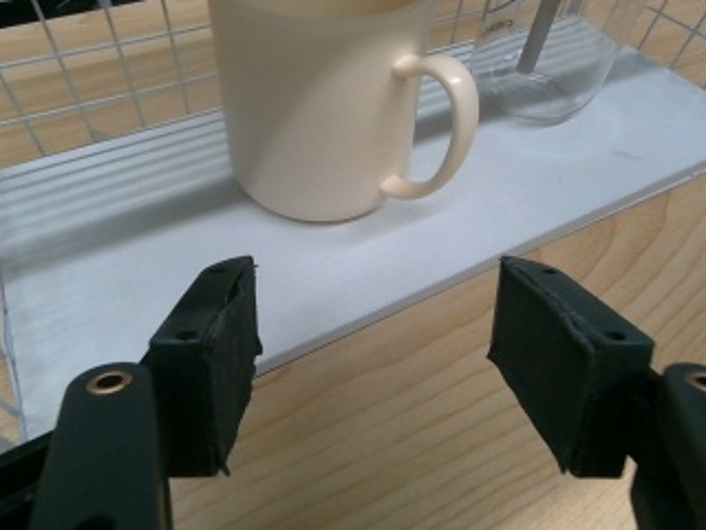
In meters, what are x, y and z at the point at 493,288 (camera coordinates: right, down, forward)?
(0.064, 0.011, 0.222)

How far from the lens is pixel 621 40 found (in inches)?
9.45

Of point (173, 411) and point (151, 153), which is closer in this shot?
point (173, 411)

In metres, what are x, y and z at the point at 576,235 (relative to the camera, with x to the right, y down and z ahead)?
(0.112, -0.015, 0.245)

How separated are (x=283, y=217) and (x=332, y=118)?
0.059 metres

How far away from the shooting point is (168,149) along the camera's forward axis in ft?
0.780

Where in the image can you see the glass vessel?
(552, 60)

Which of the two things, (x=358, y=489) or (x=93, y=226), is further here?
(x=93, y=226)

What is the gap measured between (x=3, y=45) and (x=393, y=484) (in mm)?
367

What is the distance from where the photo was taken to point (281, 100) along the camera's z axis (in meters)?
0.168

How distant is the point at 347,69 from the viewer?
0.518 ft

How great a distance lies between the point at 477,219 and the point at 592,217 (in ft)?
0.205

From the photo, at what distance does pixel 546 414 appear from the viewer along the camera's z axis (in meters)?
0.084

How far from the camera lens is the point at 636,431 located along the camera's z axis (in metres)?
0.072

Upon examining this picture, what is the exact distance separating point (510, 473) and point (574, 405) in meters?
0.113

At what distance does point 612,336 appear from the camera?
0.240 ft

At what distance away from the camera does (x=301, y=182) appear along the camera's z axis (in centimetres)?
19.4

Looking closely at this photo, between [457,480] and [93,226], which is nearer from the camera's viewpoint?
[457,480]
